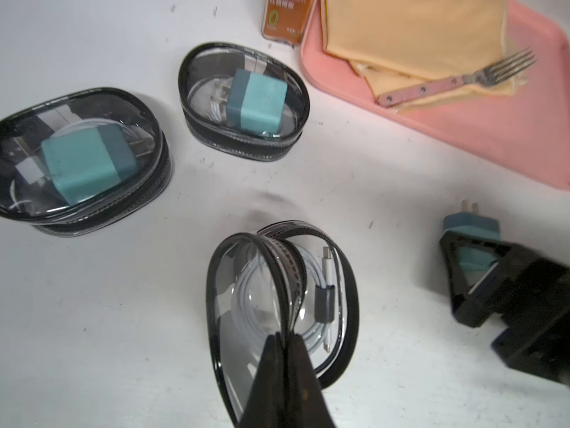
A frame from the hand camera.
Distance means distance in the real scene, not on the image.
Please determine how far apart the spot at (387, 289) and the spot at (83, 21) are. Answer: 347 millimeters
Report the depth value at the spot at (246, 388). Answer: 132 millimeters
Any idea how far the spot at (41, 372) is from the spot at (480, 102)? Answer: 472 millimeters
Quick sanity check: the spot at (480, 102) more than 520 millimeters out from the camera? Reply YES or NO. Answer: NO
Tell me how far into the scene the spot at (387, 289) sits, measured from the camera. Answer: 213 millimeters
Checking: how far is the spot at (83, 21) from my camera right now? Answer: 207 millimeters
